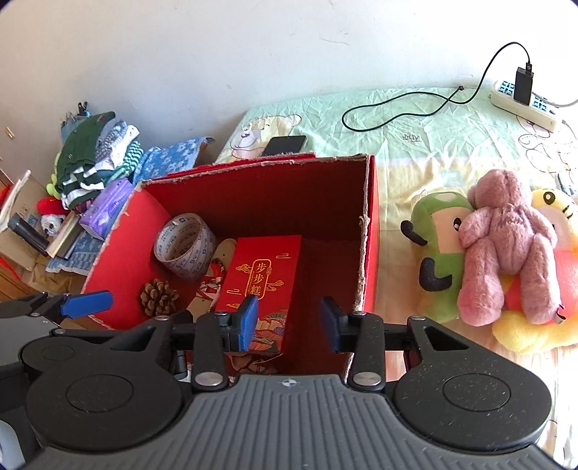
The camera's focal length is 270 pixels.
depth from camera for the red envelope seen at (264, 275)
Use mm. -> It's about 272 millimeters away.
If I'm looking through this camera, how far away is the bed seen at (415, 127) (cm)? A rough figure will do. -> Around 41 centimeters.
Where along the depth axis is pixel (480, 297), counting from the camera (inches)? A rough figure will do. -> Pixel (480, 297) sits about 6 inches away.
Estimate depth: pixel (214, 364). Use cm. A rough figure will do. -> Roughly 6 centimeters.
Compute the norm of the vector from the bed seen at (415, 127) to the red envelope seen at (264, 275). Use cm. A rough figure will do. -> Just about 36 centimeters.
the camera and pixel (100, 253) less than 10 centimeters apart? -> no
